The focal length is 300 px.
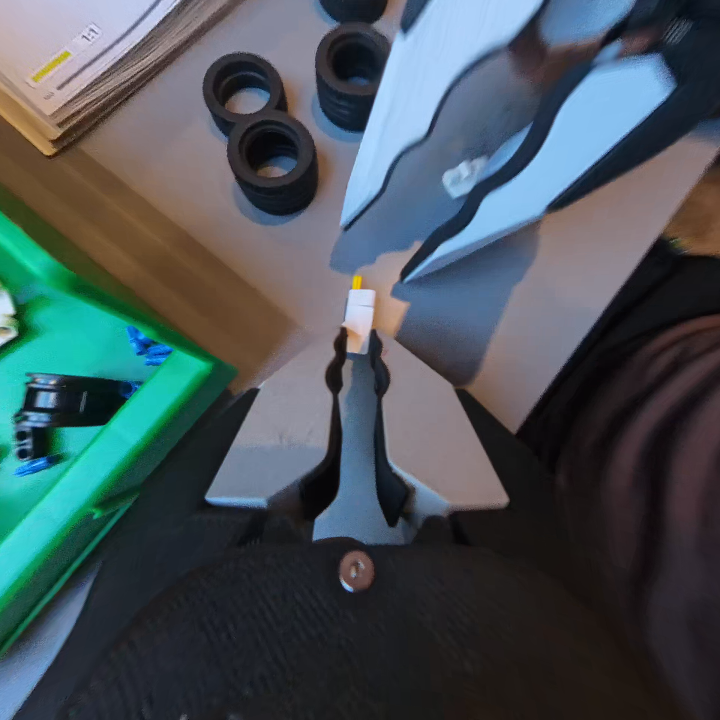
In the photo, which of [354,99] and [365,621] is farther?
[354,99]

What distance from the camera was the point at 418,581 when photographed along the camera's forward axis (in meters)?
0.049

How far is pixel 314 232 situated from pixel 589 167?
0.122 meters

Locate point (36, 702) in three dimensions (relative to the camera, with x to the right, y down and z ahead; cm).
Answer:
(-4.3, 4.6, 4.1)

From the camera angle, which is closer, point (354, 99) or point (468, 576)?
point (468, 576)

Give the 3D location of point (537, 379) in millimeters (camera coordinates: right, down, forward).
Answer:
(97, 11, 164)

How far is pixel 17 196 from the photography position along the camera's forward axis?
0.526ft

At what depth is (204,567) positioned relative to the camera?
0.050m

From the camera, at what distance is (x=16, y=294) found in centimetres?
15.2

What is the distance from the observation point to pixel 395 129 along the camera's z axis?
0.353 ft

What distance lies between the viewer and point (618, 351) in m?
0.260

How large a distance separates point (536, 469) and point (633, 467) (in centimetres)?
18.4

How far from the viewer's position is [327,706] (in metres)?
0.038

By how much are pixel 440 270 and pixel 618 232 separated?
0.357ft

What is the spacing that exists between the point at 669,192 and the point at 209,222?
0.879 feet

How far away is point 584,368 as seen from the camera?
0.267 m

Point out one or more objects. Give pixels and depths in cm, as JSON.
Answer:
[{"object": "yellow axle", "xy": [357, 281], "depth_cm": 15.7}, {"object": "grey table", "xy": [187, 187], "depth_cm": 16.6}]

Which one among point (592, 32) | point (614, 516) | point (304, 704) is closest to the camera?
point (304, 704)
